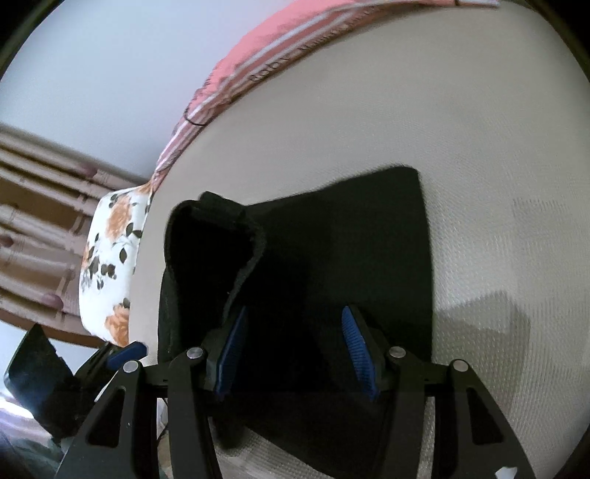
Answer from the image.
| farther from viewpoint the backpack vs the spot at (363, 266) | can't see any backpack |
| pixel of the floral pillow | (110, 258) |
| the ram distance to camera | not visible |
